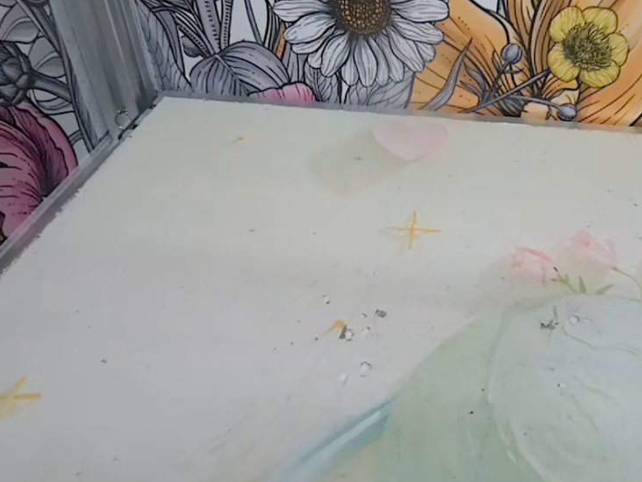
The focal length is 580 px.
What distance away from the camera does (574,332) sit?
0.833ft

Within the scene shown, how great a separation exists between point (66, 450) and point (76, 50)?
0.287 metres

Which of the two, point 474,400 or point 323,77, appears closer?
point 474,400

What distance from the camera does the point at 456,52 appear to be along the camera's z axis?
0.418 metres

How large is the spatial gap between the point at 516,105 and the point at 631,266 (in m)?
0.180

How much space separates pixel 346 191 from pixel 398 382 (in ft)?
0.448

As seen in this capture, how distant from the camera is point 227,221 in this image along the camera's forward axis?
343mm

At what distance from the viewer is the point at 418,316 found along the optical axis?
27.4 centimetres

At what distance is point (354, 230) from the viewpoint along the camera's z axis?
1.070 feet

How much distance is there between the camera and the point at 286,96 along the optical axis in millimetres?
475

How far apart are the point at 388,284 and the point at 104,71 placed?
0.280 metres

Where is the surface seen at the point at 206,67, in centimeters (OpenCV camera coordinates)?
(-8.1, -12.5, 48.0)

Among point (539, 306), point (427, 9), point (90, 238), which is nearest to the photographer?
point (539, 306)

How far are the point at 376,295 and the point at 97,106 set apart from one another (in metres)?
0.274

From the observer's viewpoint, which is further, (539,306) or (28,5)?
(28,5)

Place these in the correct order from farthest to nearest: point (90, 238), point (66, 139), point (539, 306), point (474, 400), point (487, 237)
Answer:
point (66, 139) > point (90, 238) > point (487, 237) > point (539, 306) > point (474, 400)

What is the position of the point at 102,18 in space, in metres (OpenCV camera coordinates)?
(-0.144, -0.145, 0.449)

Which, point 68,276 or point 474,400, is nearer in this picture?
point 474,400

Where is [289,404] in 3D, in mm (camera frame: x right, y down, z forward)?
(-10, 62, 246)

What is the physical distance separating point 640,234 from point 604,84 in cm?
15.3

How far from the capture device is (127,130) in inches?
18.30

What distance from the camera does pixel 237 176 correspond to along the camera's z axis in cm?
37.5

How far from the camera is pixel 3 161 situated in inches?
16.26
